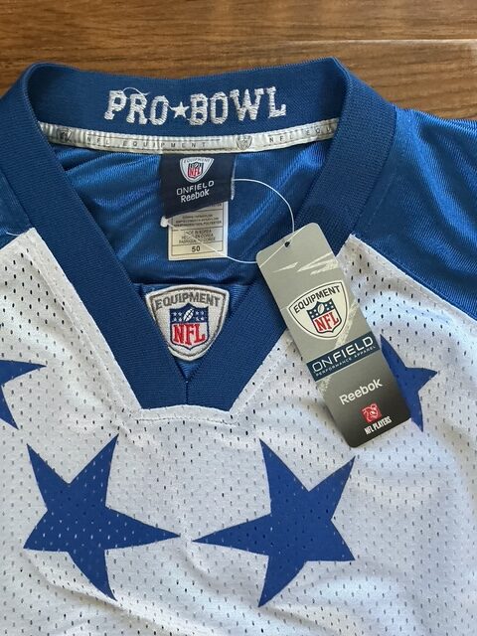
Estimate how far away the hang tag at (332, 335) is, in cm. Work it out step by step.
Edge pixels: (284, 237), (381, 434)
Real size ≈ 14.6 cm
Size in pixels = sqrt((381 - 284)^2 + (434 - 237)^2) = 220 px
Focal length ≈ 530 px
Depth = focal length * real size / size in pixels = 530 * 14.6 / 220 = 35.2 cm
